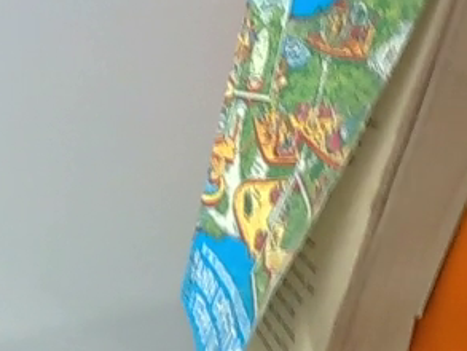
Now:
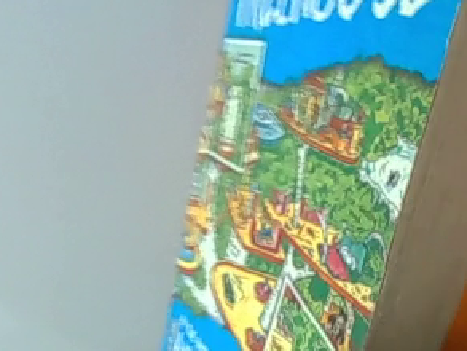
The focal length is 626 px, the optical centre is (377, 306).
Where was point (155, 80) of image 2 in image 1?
[147, 24]
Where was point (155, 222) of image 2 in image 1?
[132, 168]
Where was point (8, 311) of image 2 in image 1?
out of view
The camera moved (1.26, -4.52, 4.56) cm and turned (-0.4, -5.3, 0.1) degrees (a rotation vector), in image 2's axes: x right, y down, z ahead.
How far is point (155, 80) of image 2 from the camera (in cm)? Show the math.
In image 1: (147, 24)
Lens distortion: small
Without the rotation = (147, 24) rotated by (0.4, 5.3, -0.1) degrees = (210, 27)
Shift in x = 210 - 155 = 55 px
Pixels from centre = 210 - 377 = -167 px
Depth = (focal length * move right - pixels from centre * move ahead) / shift = (626 * 1.26 - (-167) * 4.56) / 55 = (788.76 - (-761.52)) / 55 = 1550.28 / 55 = 28.2 cm
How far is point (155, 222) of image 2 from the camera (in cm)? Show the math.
In image 1: (132, 168)
Lens distortion: small
Without the rotation = (132, 168) rotated by (0.4, 5.3, -0.1) degrees = (196, 168)
Shift in y = 168 - 222 = -54 px
Pixels from centre = 168 - 306 = -138 px
Depth = (focal length * move down - pixels from centre * move ahead) / shift = (626 * (-4.52) - (-138) * 4.56) / (-54) = (-2829.52 - (-629.28)) / (-54) = -2200.24 / (-54) = 40.7 cm
